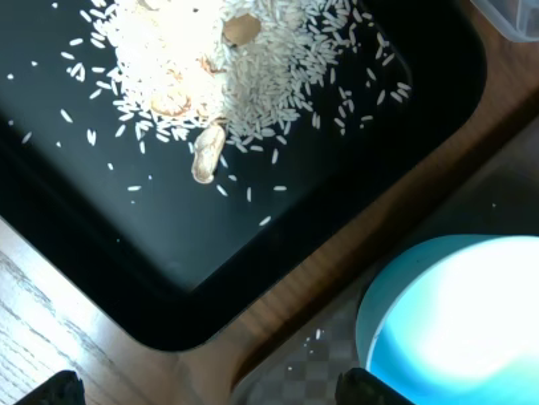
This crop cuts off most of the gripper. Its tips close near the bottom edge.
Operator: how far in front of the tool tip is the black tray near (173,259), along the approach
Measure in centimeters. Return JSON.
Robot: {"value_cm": 12.6}
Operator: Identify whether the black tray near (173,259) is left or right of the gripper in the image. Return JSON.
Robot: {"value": "left"}
